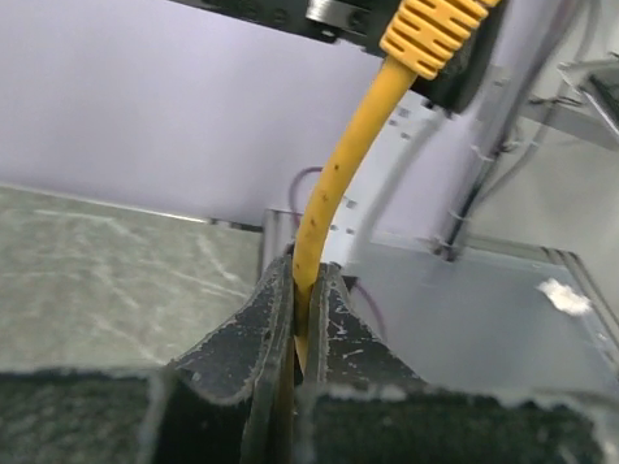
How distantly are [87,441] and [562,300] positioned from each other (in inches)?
37.53

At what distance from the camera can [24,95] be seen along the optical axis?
0.777 meters

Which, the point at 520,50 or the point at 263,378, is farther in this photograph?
the point at 520,50

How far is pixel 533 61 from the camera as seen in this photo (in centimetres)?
72.6

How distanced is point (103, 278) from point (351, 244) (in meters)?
0.329

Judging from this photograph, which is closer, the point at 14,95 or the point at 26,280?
the point at 26,280

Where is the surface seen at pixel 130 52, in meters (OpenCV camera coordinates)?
(-0.236, -0.238, 0.743)

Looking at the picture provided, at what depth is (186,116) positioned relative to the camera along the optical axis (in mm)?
800

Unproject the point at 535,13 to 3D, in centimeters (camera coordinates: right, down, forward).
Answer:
(30.1, -29.0, 71.8)

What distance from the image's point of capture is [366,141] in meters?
0.100

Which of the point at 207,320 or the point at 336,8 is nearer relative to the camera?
the point at 336,8

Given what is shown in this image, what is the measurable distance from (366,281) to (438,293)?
0.115 metres

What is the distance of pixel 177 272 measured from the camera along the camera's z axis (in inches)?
29.20

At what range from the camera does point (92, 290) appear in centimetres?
68.2

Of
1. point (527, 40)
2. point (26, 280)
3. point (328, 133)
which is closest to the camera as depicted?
point (26, 280)

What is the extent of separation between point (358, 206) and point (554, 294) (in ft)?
1.635

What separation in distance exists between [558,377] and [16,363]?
25.82 inches

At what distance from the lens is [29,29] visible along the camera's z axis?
723 millimetres

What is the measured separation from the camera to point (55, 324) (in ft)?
2.068

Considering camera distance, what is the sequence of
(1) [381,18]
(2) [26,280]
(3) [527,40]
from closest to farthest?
(1) [381,18]
(2) [26,280]
(3) [527,40]

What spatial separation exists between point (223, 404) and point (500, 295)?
882 millimetres

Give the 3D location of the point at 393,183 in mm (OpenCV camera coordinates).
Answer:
(85, -49, 562)

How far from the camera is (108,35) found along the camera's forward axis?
2.396 ft
